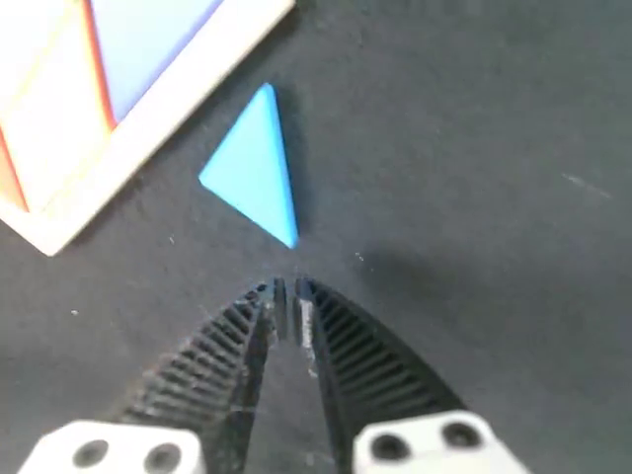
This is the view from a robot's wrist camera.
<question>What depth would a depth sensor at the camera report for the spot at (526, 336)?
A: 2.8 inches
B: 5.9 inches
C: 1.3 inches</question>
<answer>B</answer>
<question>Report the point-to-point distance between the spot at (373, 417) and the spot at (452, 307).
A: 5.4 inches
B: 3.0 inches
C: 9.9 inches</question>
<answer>B</answer>
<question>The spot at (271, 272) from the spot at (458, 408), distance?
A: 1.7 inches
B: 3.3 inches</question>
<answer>B</answer>
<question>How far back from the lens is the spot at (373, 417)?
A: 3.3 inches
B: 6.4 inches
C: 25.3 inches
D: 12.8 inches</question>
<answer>A</answer>
